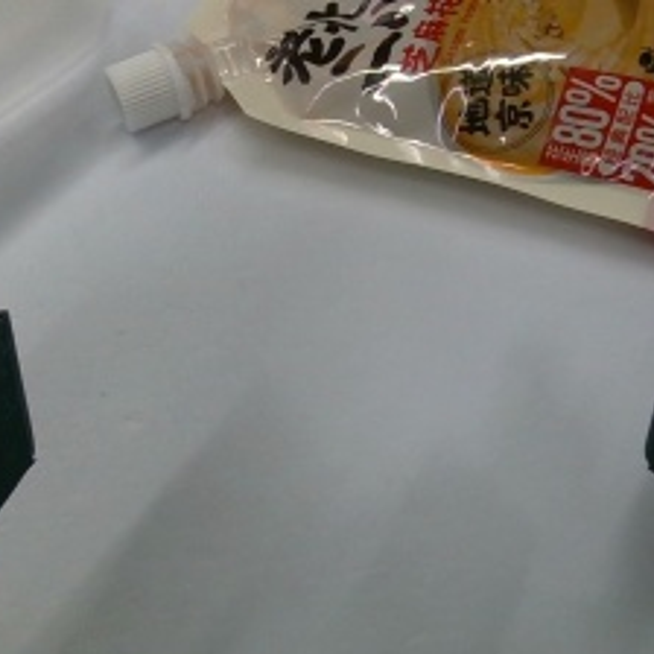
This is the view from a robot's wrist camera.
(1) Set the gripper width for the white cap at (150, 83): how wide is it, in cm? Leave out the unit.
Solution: 1.8
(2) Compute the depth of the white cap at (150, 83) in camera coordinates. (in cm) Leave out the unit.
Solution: 16.1
